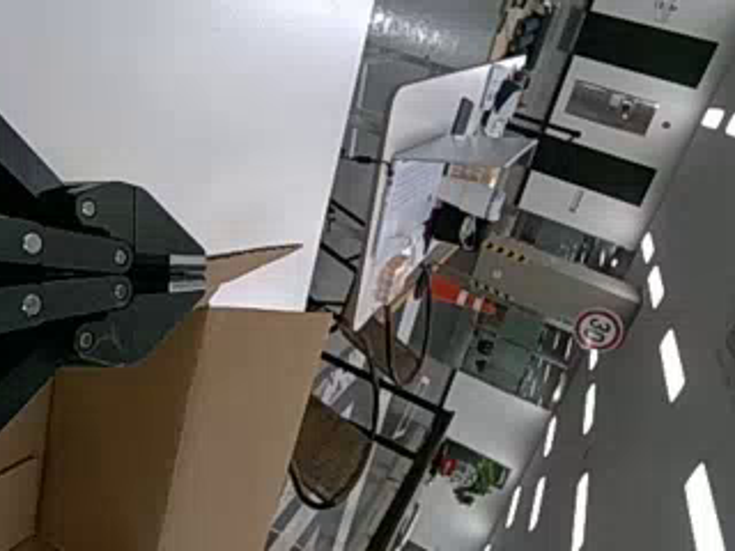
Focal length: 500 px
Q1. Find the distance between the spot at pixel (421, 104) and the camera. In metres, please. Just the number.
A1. 1.06

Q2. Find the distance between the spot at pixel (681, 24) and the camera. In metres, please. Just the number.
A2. 8.25

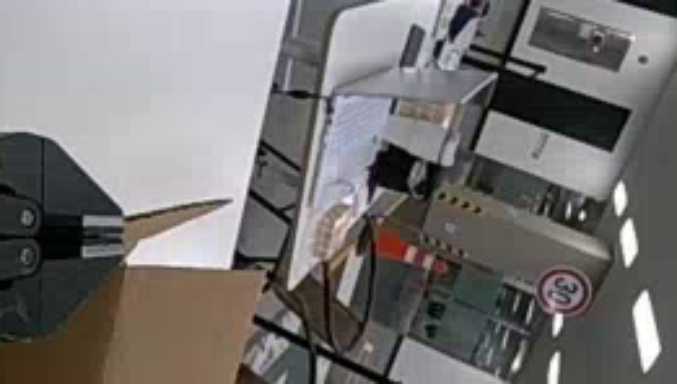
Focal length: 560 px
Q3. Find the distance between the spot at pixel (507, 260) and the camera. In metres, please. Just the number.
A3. 8.11

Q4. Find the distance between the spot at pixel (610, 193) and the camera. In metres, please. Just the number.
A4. 9.98

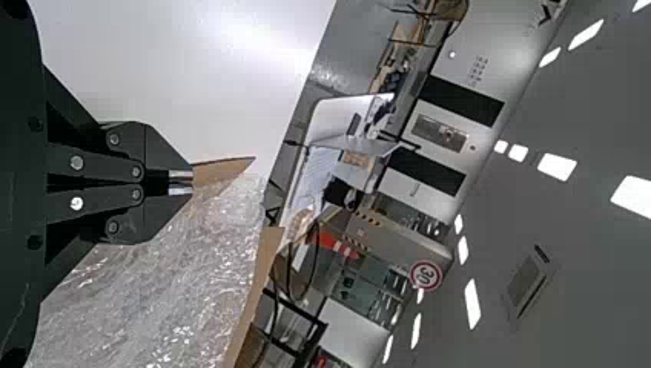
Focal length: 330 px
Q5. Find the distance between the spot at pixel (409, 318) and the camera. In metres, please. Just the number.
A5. 9.43

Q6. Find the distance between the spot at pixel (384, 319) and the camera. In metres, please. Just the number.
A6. 11.53

